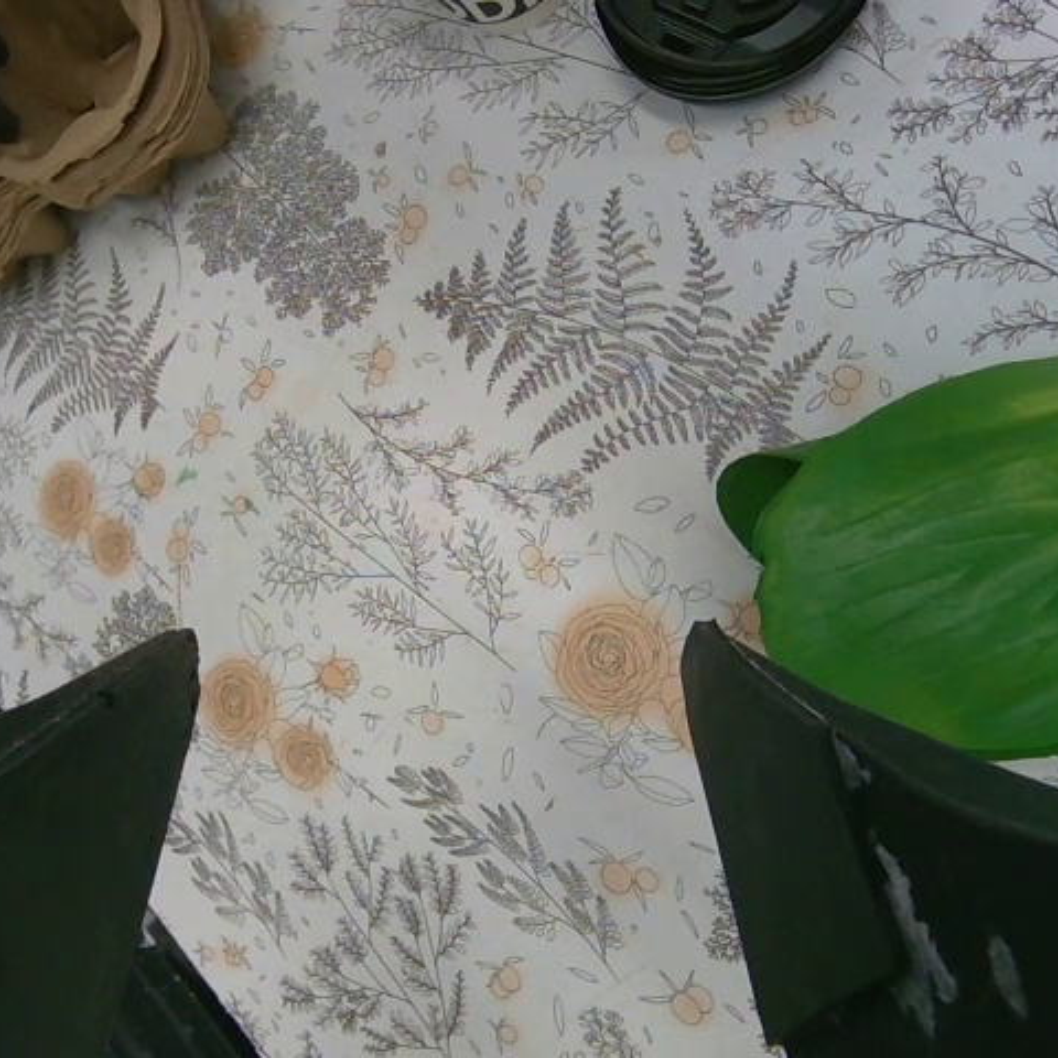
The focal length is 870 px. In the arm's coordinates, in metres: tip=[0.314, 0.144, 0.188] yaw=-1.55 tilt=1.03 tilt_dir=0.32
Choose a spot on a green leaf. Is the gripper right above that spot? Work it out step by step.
Green leaf: pixel (955, 549)
Spot straight below the gripper: (661, 634)
Error right in the image: about 0.086 m
Error up in the image: about 0.022 m
Image right, in the arm's axes = (cos(yaw), sin(yaw)) = (cos(-1.55), sin(-1.55)) = (0.021, -1.000)
Image up, in the arm's axes = (-sin(yaw), cos(yaw)) = (1.000, 0.021)
Move = error right * image right + error up * image up = 0.086 * (0.021, -1.000) + 0.022 * (1.000, 0.021) = (0.024, -0.086) m
New position = tip + move = (0.314, 0.144) + (0.024, -0.086) = (0.338, 0.058) m
Length of the move = sqrt(0.024^2 + (-0.086)^2) = 0.089 m
Lined up (within 0.02 m)? 0.089 >= 0.02, so no
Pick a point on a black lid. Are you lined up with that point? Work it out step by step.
Black lid: pixel (699, 49)
Spot straight below the gripper: (661, 634)
Error right in the image: about 0.024 m
Error up in the image: about 0.194 m
Image right, in the arm's axes = (cos(yaw), sin(yaw)) = (cos(-1.55), sin(-1.55)) = (0.021, -1.000)
Image up, in the arm's axes = (-sin(yaw), cos(yaw)) = (1.000, 0.021)
Move = error right * image right + error up * image up = 0.024 * (0.021, -1.000) + 0.194 * (1.000, 0.021) = (0.195, -0.020) m
New position = tip + move = (0.314, 0.144) + (0.195, -0.020) = (0.509, 0.124) m
Length of the move = sqrt(0.195^2 + (-0.020)^2) = 0.196 m
Lined up (within 0.02 m)? 0.196 >= 0.02, so no
